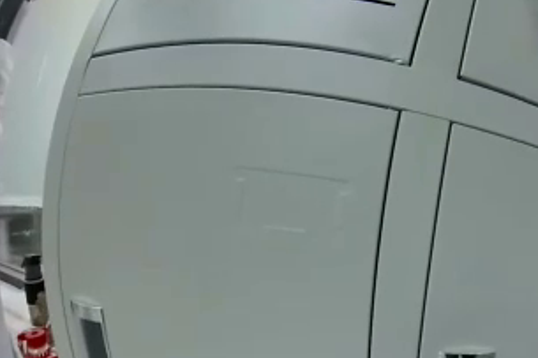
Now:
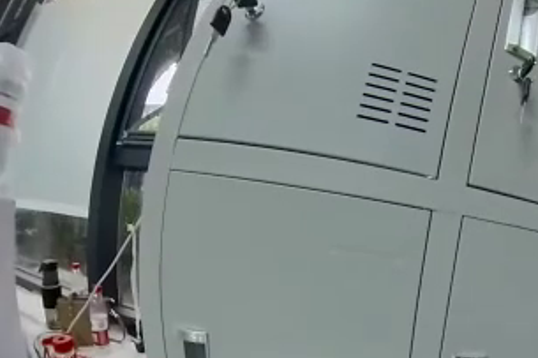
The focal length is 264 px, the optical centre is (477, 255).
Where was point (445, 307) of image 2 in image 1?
[422, 266]
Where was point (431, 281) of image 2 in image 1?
[398, 221]
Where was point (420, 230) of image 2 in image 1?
[383, 138]
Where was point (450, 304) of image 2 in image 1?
[430, 260]
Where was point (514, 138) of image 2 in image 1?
[525, 26]
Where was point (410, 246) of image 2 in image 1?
[363, 162]
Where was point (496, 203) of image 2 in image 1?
[502, 107]
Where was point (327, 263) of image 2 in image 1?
[237, 192]
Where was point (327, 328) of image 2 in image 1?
[238, 296]
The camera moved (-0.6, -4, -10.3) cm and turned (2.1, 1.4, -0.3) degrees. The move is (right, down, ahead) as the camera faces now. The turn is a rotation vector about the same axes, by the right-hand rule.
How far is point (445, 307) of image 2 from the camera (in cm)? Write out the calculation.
In image 1: (422, 266)
Lens distortion: small
Corrected for the turn = (422, 266) rotated by (-2.1, -1.4, 0.3) degrees = (415, 275)
Disparity in y = 275 - 307 = -32 px
Pixels from centre = 275 - 255 = 20 px
Depth = (focal length * move down - pixels from centre * move ahead) / disparity = (264 * (-4) - 20 * (-10.3)) / (-32) = (-1056 - (-206)) / (-32) = -850 / (-32) = 26.6 cm
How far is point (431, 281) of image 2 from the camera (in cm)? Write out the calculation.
In image 1: (398, 221)
Lens distortion: small
Corrected for the turn = (398, 221) rotated by (-2.1, -1.4, 0.3) degrees = (391, 230)
Disparity in y = 230 - 281 = -51 px
Pixels from centre = 230 - 255 = -25 px
Depth = (focal length * move down - pixels from centre * move ahead) / disparity = (264 * (-4) - (-25) * (-10.3)) / (-51) = (-1056 - 257.5) / (-51) = -1313.5 / (-51) = 25.8 cm
